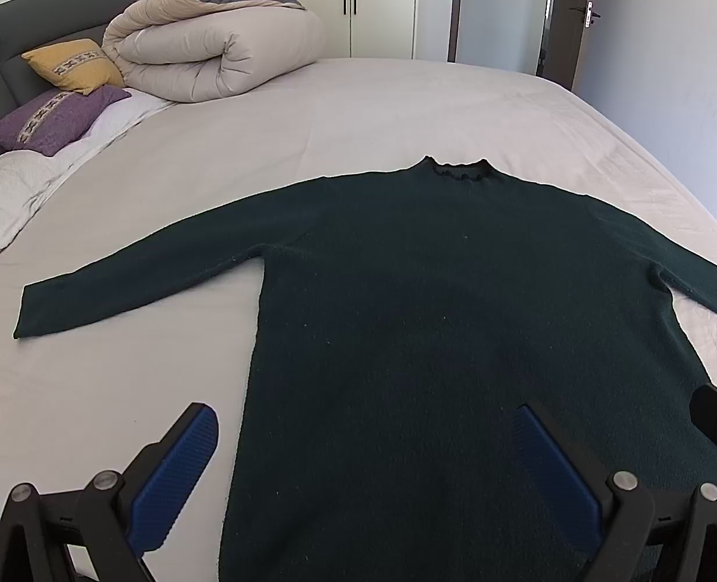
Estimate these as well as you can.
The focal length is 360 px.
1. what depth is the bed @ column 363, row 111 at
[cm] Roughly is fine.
The depth is 76 cm.
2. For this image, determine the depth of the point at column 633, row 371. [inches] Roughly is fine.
It's roughly 11 in from the lens.
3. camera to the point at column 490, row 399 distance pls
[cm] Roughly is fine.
Its depth is about 26 cm.
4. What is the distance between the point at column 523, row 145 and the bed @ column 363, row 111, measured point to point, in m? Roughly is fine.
About 0.37 m, straight-line.
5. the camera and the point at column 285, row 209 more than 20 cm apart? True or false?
True
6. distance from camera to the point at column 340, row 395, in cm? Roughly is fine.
The point at column 340, row 395 sits about 27 cm away.
